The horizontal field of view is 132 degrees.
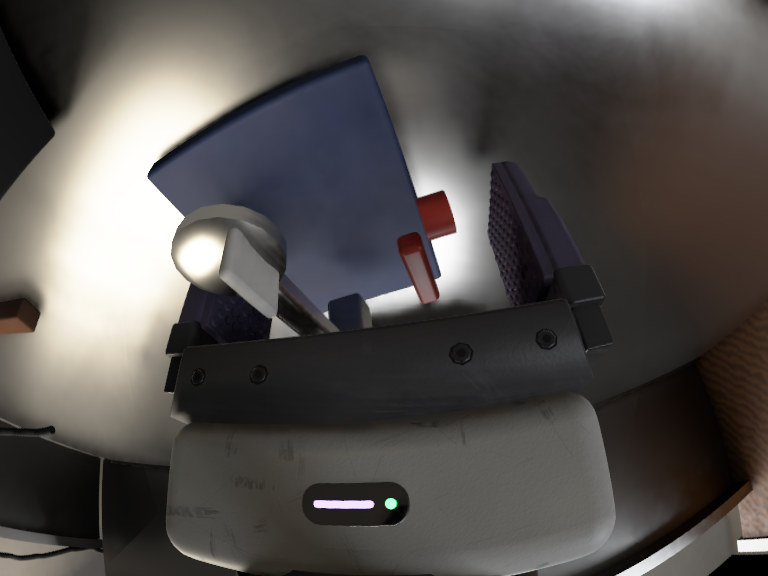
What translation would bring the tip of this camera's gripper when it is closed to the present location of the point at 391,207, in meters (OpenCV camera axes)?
(0.008, -0.006, 0.003)

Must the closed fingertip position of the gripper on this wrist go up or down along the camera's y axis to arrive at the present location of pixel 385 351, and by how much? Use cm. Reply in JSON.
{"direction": "down", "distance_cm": 4.0}

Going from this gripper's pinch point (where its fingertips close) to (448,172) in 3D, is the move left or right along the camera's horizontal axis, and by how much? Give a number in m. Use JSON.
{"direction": "right", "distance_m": 0.032}

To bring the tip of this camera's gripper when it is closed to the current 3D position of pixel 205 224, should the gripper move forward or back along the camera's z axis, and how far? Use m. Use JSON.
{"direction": "back", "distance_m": 0.069}

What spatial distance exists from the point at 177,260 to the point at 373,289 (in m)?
0.119

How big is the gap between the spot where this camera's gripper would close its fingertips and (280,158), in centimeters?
4.2

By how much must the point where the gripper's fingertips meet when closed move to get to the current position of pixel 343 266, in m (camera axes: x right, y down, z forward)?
(-0.014, 0.017, 0.030)

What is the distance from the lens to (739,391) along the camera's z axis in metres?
0.682

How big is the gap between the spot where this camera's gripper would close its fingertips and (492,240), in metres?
0.050

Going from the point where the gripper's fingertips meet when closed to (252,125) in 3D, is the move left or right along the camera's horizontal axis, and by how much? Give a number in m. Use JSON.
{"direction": "left", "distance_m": 0.037}

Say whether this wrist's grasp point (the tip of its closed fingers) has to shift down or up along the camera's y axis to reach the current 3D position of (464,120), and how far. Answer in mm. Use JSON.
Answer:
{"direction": "up", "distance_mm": 36}

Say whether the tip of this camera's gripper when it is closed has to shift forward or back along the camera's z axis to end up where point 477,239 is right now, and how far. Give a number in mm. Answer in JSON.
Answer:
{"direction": "forward", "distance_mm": 42}

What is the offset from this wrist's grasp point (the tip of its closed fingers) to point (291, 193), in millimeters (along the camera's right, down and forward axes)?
(-30, -9, -10)

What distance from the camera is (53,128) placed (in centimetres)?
7.4

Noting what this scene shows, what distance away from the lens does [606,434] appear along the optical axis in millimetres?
886

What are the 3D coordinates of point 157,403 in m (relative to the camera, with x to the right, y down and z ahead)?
(-0.279, 0.142, 0.328)

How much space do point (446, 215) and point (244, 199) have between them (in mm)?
76

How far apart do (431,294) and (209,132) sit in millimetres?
97

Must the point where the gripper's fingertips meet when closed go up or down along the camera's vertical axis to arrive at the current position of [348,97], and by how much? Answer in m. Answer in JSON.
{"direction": "up", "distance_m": 0.032}

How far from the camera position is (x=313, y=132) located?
0.099m
